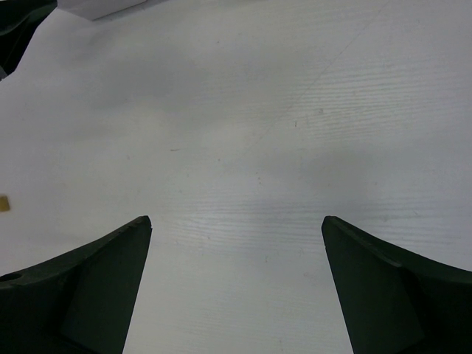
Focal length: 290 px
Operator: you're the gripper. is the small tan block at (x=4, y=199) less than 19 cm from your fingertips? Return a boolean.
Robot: False
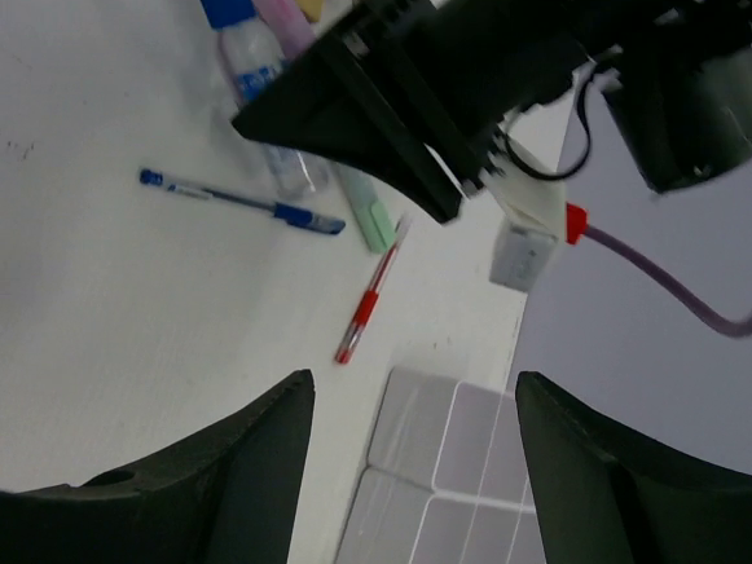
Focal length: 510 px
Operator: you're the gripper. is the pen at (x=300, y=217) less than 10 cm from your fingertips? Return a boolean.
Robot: False
